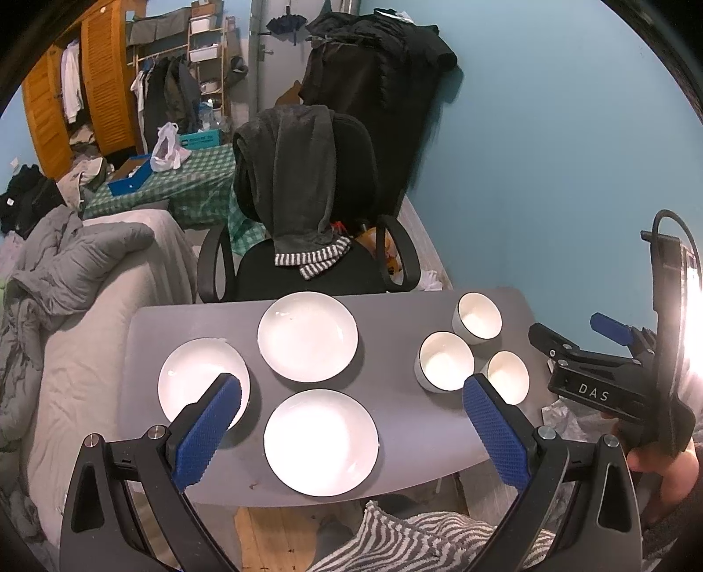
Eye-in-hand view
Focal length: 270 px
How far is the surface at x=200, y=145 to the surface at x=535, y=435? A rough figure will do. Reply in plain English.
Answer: Straight-line distance, the surface at x=200, y=145 to the surface at x=535, y=435: 206 centimeters.
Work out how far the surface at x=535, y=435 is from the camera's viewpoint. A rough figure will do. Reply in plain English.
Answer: The surface at x=535, y=435 is at a depth of 6 centimeters.
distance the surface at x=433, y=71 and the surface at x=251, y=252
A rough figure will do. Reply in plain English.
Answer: As the crow flies, the surface at x=433, y=71 to the surface at x=251, y=252 is 94 centimeters.
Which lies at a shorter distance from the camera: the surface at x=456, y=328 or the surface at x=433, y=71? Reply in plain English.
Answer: Checking the surface at x=456, y=328 against the surface at x=433, y=71, the one with less depth is the surface at x=456, y=328.
